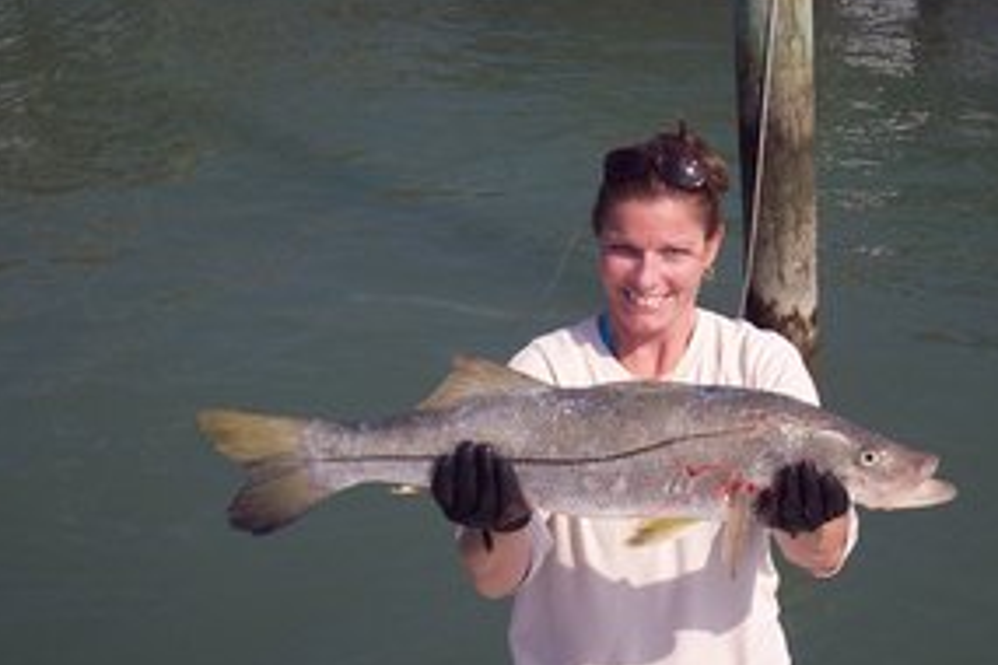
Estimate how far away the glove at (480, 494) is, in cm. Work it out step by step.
Opposite edges: (430, 488), (521, 488)
Real span ≈ 9.6 cm
Span in the image = 521 − 430 = 91 px
Focal length ≈ 2190 px
Distance from the camera = focal length × real span ÷ span in the image = 2190 × 9.6 ÷ 91 = 231.0 cm
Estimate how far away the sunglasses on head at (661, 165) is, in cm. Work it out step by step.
Opposite edges: (601, 163), (708, 168)
Real span ≈ 12.7 cm
Span in the image = √((708 − 601)² + (168 − 163)²) = 107 px
Distance from the camera = focal length × real span ÷ span in the image = 2190 × 12.7 ÷ 107 = 259.9 cm
